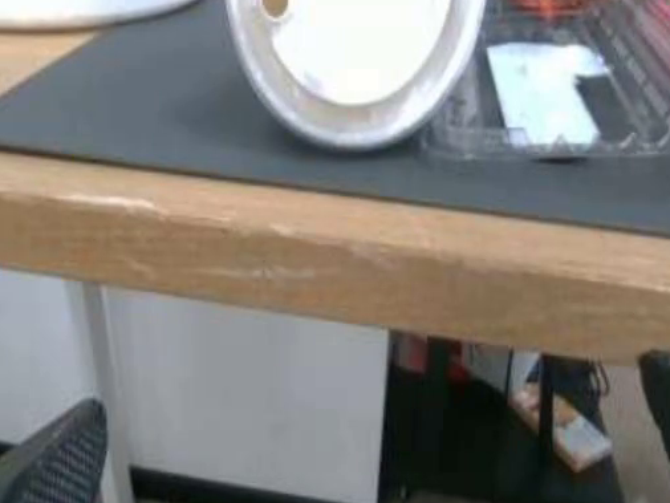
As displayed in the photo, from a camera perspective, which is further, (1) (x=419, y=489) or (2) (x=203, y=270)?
(1) (x=419, y=489)

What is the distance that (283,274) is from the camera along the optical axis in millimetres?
205

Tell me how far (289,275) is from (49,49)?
0.695 feet

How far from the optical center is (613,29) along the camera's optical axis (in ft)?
1.11

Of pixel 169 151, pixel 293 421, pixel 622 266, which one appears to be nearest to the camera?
pixel 622 266

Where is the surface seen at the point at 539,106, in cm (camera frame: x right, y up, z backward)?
(8.4, 4.4, -27.5)

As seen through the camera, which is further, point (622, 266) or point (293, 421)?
point (293, 421)

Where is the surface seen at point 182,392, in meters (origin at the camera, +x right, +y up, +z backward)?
(-0.248, -0.172, -1.034)

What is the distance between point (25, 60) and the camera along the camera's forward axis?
325 millimetres

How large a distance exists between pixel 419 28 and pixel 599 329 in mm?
93

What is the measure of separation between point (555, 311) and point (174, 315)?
34.01 inches

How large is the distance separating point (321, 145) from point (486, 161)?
0.06 metres

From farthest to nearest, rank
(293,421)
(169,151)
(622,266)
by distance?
(293,421) → (169,151) → (622,266)

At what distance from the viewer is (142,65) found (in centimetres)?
32.1

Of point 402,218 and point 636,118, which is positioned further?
point 636,118

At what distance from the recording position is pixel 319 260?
20.1 centimetres

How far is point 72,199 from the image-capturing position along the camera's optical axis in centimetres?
21.2

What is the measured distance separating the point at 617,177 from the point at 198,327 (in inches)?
32.61

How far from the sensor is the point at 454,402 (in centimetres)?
125.7

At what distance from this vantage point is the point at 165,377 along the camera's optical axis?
1.03 meters

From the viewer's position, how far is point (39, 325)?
1.01 meters

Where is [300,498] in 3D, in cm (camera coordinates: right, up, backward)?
(-5.9, -31.4, -107.2)

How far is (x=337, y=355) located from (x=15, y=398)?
556 mm
